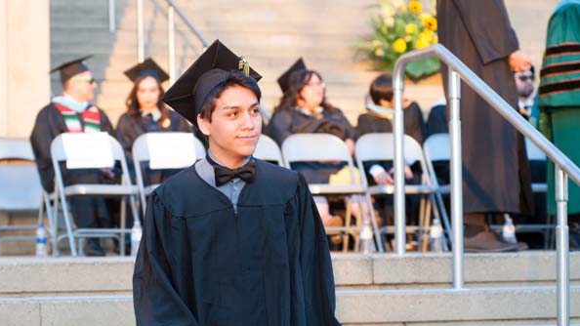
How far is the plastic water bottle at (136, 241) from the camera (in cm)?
1094.3
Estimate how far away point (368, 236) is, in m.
11.521
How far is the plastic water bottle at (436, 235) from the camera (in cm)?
1126.6
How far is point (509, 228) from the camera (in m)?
11.289
